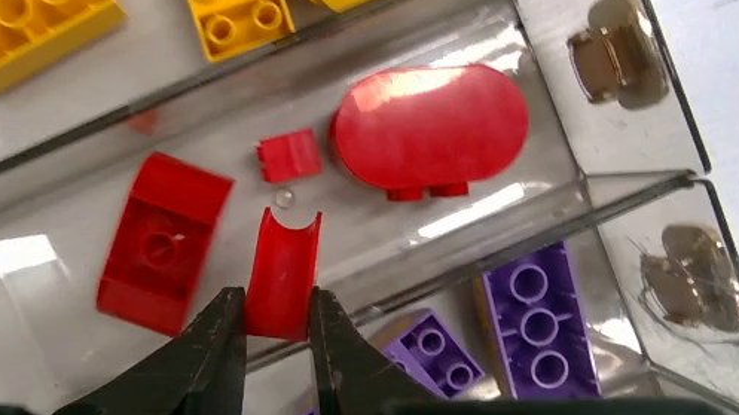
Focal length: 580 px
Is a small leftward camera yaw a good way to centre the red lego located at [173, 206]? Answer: Yes
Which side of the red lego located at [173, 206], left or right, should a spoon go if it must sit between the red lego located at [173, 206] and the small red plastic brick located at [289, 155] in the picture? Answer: Right
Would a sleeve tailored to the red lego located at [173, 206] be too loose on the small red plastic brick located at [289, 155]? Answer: Yes
